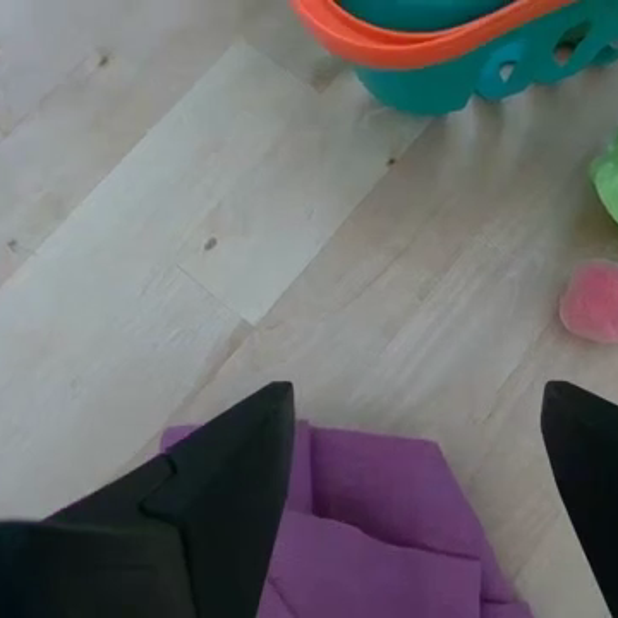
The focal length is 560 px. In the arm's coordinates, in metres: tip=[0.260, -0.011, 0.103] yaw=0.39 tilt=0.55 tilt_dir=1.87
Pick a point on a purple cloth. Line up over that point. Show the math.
Purple cloth: pixel (381, 550)
Spot straight below the gripper: (383, 419)
Gap right in the picture ≈ -0.003 m
Gap up in the picture ≈ -0.043 m
Picture right, in the arm's axes = (cos(yaw), sin(yaw)) = (cos(0.39), sin(0.39)) = (0.925, 0.380)
Picture up, in the arm's axes = (-sin(yaw), cos(yaw)) = (-0.380, 0.925)
Move = gap right * picture right + gap up * picture up = -0.003 * (0.925, 0.380) + (-0.043) * (-0.380, 0.925) = (0.014, -0.041) m
Goal = tip + move = (0.260, -0.011) + (0.014, -0.041) = (0.274, -0.052) m
Length of the move = sqrt(0.014^2 + (-0.041)^2) = 0.043 m
Lined up before moving (within 0.02 m)? 0.043 >= 0.02, so no
